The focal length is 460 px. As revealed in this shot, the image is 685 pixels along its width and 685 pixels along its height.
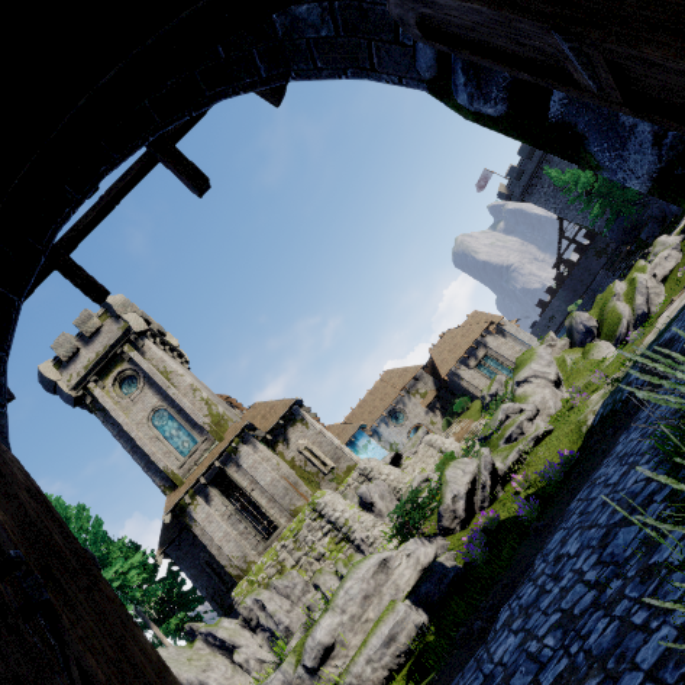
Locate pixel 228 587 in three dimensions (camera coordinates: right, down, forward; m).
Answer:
(-6.71, 14.34, 25.28)

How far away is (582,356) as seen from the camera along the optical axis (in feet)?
79.6

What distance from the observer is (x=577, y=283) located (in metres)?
63.3

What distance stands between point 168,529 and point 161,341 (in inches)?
505

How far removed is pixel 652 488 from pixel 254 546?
2171cm

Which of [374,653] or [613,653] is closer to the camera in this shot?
[613,653]

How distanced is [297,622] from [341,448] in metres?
10.6

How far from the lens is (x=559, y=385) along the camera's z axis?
2214 centimetres

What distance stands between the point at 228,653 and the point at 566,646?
67.9ft

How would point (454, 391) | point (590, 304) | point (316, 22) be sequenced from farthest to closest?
point (454, 391)
point (590, 304)
point (316, 22)

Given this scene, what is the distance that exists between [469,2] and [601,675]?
4132 millimetres

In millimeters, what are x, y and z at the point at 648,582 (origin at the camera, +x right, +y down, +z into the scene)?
(2479, 1982, 3790)

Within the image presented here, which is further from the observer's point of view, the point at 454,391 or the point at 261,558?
the point at 454,391

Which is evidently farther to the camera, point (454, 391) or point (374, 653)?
point (454, 391)

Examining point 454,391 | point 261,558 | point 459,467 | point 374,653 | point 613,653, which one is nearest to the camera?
point 613,653

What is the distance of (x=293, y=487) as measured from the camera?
24209 mm

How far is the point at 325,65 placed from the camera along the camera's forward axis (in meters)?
2.71

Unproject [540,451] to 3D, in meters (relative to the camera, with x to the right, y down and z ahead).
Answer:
(6.69, 3.79, 16.00)

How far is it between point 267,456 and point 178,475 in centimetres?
542

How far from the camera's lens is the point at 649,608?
3.44m

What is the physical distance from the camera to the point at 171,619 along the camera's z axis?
26.2 metres

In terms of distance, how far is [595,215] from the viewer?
41561mm

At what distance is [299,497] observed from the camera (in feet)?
78.0
